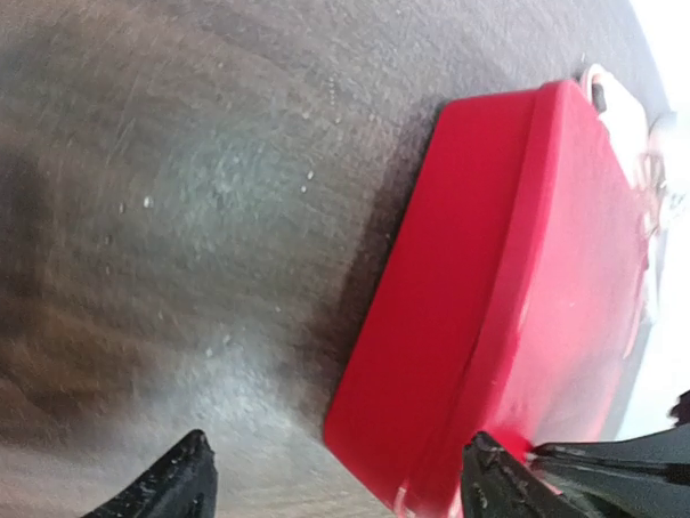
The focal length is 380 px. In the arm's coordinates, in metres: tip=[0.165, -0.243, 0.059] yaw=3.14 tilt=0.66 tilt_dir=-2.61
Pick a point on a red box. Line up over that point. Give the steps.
Red box: pixel (503, 318)
Going straight down, the gripper lands at: (260, 383)
Offset right in the image: about 0.054 m
Offset up in the image: about 0.032 m
Image right, in the arm's axes = (cos(yaw), sin(yaw)) = (cos(3.14), sin(3.14)) = (-1.000, 0.002)
Image up, in the arm's axes = (-sin(yaw), cos(yaw)) = (-0.002, -1.000)
Move = offset right * image right + offset up * image up = 0.054 * (-1.000, 0.002) + 0.032 * (-0.002, -1.000) = (-0.054, -0.032) m
Target = tip + move = (0.165, -0.243) + (-0.054, -0.032) = (0.111, -0.275) m
Distance to move = sqrt((-0.054)^2 + (-0.032)^2) = 0.063 m
Lined up before the move (within 0.02 m)? 0.063 >= 0.02, so no
